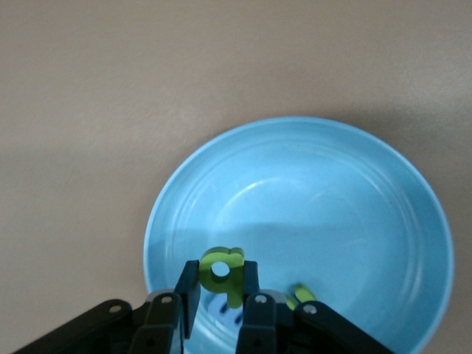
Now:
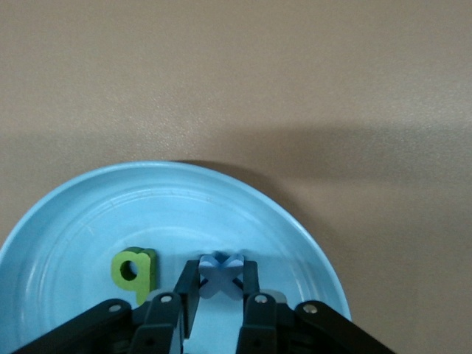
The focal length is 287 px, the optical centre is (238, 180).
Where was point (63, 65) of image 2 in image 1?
[181, 50]
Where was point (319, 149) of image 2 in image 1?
[405, 99]
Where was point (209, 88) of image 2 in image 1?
[308, 56]
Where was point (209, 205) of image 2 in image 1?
[317, 154]
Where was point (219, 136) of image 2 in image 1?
[318, 96]
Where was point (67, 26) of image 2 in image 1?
[183, 17]
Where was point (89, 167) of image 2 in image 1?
[207, 134]
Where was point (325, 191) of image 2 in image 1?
[411, 135]
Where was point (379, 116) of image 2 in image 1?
[456, 65]
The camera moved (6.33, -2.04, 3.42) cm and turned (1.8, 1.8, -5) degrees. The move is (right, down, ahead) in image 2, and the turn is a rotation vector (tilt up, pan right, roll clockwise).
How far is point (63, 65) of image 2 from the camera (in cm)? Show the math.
Match in image 1: (181, 50)
Lens distortion: small
With the camera's turn undone = (181, 50) rotated by (-1.8, -1.8, 5) degrees = (184, 55)
Shift in x = 184 - 63 = 121 px
Pixels from centre = 184 - 238 = -54 px
Depth = (focal length * move right - pixels from centre * move ahead) / shift = (287 * 6.33 - (-54) * 3.42) / 121 = (1816.71 - (-184.68)) / 121 = 2001.39 / 121 = 16.5 cm
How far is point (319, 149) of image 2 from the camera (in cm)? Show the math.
Match in image 1: (405, 99)
Lens distortion: small
With the camera's turn undone = (405, 99) rotated by (-1.8, -1.8, 5) degrees = (398, 124)
Shift in x = 398 - 319 = 79 px
Pixels from centre = 398 - 238 = 160 px
Depth = (focal length * move right - pixels from centre * move ahead) / shift = (287 * 6.33 - 160 * 3.42) / 79 = (1816.71 - 547.2) / 79 = 1269.51 / 79 = 16.1 cm
